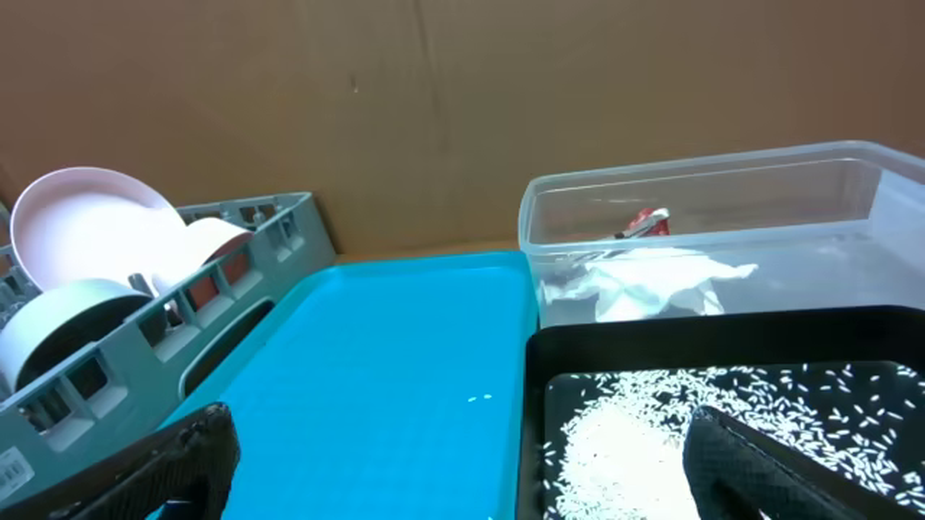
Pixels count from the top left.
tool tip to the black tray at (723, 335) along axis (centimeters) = 21.4
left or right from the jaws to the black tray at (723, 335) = right
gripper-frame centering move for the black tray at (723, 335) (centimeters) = right 19.1, down 12.1
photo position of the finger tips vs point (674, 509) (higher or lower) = higher
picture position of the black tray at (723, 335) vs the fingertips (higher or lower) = higher
